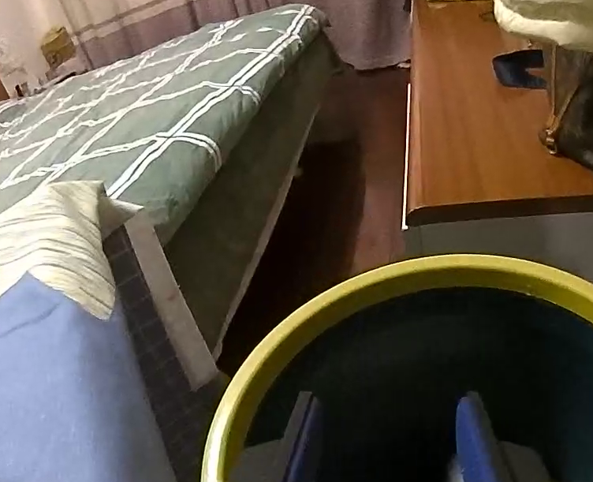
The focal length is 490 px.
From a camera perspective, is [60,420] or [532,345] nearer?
[60,420]

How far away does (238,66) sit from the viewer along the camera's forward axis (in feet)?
4.173

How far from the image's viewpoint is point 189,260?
88.0 centimetres

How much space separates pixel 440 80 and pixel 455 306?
2.253 ft

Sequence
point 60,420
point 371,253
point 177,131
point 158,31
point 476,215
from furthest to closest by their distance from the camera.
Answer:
point 158,31 > point 371,253 > point 177,131 > point 476,215 > point 60,420

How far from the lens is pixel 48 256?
29.5cm

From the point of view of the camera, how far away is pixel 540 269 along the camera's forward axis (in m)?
0.240

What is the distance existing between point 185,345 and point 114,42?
3.050 meters

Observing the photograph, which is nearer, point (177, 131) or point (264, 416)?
point (264, 416)

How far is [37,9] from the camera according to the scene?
2.858m

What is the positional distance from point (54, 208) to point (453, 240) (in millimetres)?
414

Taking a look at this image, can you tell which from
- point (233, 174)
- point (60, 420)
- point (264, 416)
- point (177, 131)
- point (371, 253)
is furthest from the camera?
point (371, 253)

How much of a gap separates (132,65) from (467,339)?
2029mm

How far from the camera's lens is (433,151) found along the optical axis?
0.631m

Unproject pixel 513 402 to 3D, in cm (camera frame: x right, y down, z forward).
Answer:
(13.9, 10.5, 27.9)

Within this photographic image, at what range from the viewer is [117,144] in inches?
41.08

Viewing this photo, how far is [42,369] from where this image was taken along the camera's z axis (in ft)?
0.715

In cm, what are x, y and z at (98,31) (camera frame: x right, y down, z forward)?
(-139.6, -143.1, 290.3)

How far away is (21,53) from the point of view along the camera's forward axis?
281.8 centimetres

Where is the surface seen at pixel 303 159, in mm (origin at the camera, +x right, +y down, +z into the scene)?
(25, -370, 2196)

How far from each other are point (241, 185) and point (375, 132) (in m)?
1.265

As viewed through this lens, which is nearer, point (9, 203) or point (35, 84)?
point (9, 203)

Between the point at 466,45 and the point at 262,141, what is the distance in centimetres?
56.0
